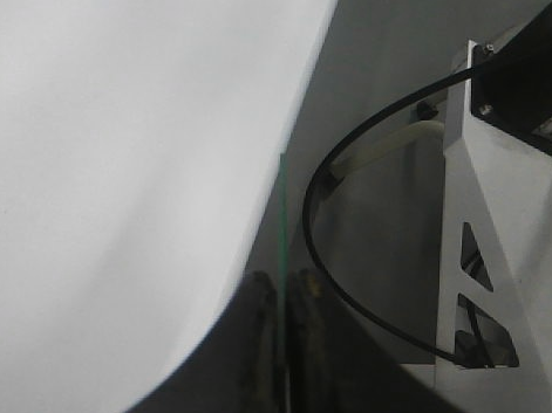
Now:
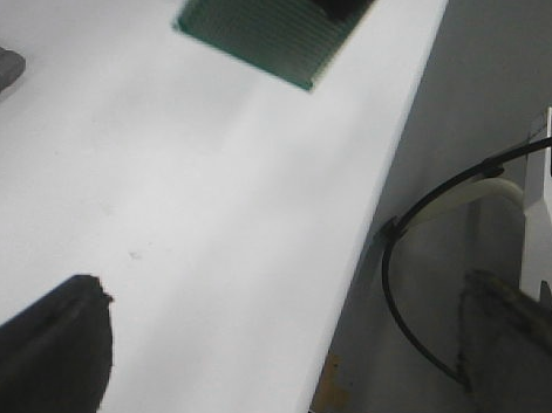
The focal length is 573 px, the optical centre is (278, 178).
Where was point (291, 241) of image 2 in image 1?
[183, 199]
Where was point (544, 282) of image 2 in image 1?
[466, 224]
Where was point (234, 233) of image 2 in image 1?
[114, 194]
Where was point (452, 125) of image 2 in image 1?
[387, 69]
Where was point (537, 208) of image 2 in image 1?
[456, 148]
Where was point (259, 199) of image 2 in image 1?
[144, 153]
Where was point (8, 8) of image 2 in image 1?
out of view
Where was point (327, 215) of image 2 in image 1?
[226, 168]
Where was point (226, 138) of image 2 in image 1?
[104, 85]
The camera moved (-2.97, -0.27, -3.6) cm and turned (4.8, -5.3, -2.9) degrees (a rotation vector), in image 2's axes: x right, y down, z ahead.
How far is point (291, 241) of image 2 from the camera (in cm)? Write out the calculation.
In image 1: (183, 199)
Lens distortion: small
Corrected for the turn = (183, 199) rotated by (-4.8, 5.3, 2.9) degrees = (234, 243)
Parallax in x = 234 - 291 = -57 px
Pixels from centre = 234 - 278 = -44 px
Depth = (focal length * move right - pixels from centre * move ahead) / parallax = (573 * (-2.97) - (-44) * (-3.6)) / (-57) = (-1701.81 - 158.4) / (-57) = -1860.21 / (-57) = 32.6 cm
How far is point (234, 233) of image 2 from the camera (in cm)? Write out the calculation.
In image 1: (114, 194)
Lens distortion: small
Corrected for the turn = (114, 194) rotated by (-4.8, 5.3, 2.9) degrees = (168, 235)
Parallax in x = 168 - 234 = -66 px
Pixels from centre = 168 - 278 = -110 px
Depth = (focal length * move right - pixels from centre * move ahead) / parallax = (573 * (-2.97) - (-110) * (-3.6)) / (-66) = (-1701.81 - 396) / (-66) = -2097.81 / (-66) = 31.8 cm
